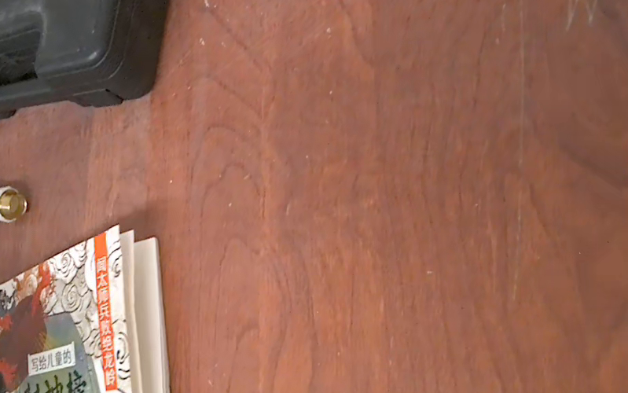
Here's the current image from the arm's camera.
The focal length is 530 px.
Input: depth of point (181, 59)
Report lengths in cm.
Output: roughly 37.7 centimetres
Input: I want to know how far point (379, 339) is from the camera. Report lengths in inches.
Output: roughly 11.3 inches
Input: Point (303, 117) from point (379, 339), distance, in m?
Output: roughly 0.124 metres
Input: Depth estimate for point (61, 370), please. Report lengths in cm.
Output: roughly 34.1 centimetres
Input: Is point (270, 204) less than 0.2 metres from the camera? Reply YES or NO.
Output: NO
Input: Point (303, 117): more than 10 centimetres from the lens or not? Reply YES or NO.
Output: YES
